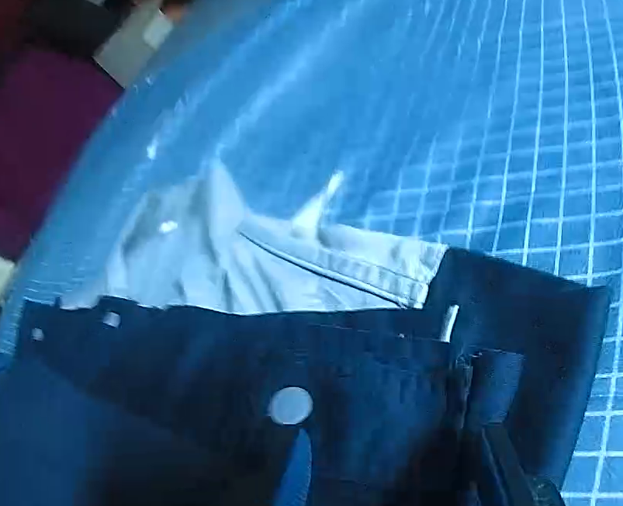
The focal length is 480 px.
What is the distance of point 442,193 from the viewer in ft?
0.64

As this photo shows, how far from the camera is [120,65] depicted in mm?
1211

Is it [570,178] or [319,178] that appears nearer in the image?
[570,178]

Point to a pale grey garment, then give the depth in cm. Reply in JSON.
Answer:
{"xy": [271, 266], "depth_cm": 23.7}

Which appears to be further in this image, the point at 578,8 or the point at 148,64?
the point at 148,64

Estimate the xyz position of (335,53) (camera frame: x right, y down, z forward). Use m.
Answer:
(0.014, -0.154, 0.346)

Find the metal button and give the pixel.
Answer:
(292, 405)

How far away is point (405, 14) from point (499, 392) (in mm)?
294

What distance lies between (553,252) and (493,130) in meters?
0.07

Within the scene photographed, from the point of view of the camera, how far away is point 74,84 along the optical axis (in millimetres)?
1151

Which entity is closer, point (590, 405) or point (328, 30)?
point (590, 405)

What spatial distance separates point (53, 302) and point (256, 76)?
12.40 inches

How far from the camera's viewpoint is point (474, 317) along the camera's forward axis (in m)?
0.15

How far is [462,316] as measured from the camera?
155 millimetres

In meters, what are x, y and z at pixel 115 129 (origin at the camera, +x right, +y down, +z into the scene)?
(-0.329, -0.212, 0.734)

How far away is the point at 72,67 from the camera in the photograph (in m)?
1.15

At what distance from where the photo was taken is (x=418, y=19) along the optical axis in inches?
11.99

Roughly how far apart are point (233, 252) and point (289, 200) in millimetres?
42

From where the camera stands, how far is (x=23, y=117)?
104.3 centimetres
